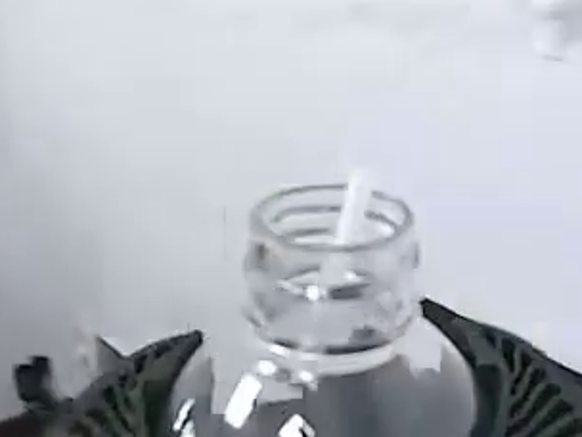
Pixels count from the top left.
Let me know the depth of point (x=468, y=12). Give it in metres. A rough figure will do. 0.60
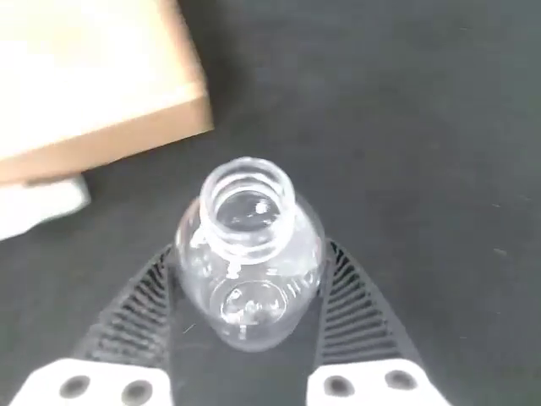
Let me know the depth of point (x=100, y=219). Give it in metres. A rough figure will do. 0.21
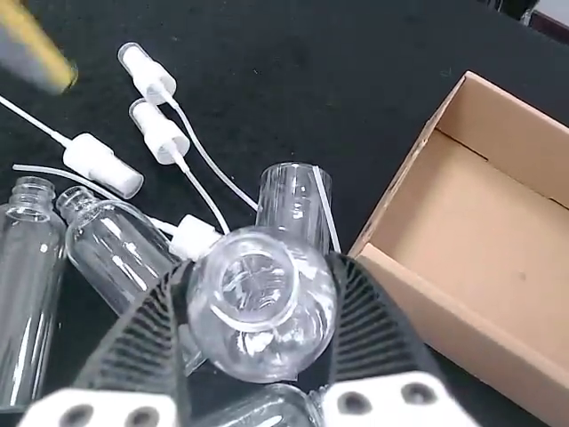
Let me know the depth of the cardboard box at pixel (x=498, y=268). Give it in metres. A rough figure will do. 0.26
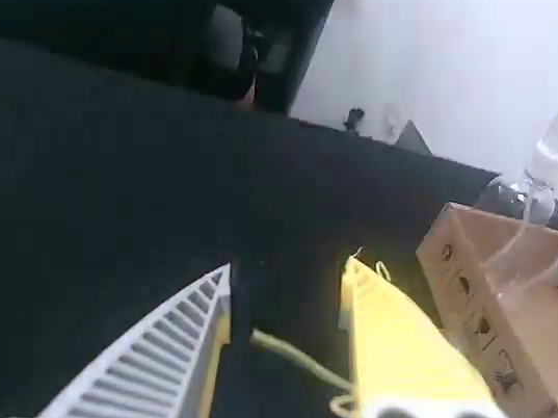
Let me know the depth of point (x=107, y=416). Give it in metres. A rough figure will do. 0.08
